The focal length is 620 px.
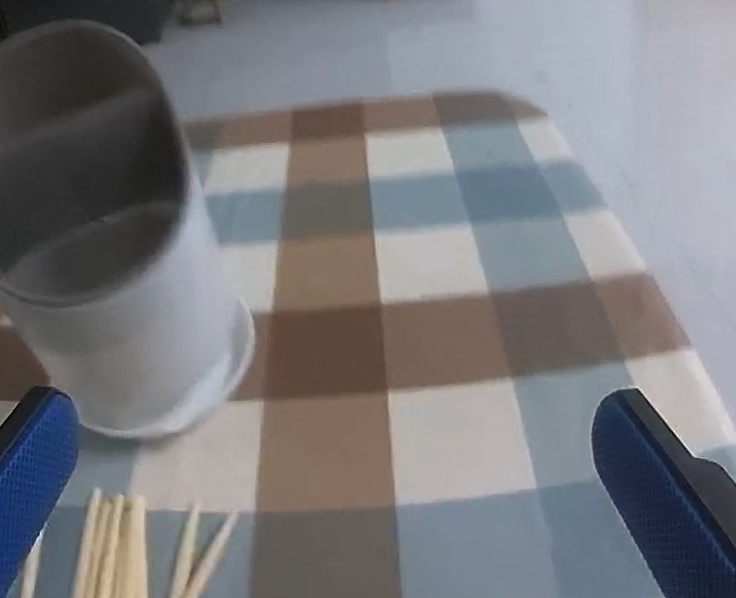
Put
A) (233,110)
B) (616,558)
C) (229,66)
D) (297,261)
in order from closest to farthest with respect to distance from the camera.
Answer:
(616,558) → (297,261) → (233,110) → (229,66)

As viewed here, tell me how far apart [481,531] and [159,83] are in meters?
0.240

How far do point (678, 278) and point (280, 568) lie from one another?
2.554 feet

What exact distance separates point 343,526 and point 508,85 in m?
1.229

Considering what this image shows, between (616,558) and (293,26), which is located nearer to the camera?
(616,558)

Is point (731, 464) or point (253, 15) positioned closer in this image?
point (731, 464)

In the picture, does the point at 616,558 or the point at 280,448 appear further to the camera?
the point at 280,448

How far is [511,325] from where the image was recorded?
0.336 metres

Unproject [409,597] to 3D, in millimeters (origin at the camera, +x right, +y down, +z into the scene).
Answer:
(18, 123, 235)

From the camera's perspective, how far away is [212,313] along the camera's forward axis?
0.918 ft

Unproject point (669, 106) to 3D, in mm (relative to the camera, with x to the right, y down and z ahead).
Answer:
(664, -399, 1195)

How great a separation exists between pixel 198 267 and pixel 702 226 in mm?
905

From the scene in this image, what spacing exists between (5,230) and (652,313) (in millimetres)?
340

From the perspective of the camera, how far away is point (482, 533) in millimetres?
253

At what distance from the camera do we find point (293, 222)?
1.372 feet

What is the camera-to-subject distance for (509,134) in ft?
1.569

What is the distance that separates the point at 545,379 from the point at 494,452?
51mm

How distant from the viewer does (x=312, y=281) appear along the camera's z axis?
37.6 cm

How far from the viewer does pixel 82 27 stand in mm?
248

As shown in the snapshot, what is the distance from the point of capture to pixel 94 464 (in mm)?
287

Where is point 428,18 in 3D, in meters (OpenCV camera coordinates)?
(0.179, -0.792, 1.635)

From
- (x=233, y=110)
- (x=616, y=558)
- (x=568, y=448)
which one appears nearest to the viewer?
(x=616, y=558)

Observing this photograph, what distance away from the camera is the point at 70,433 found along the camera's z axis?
10.7cm
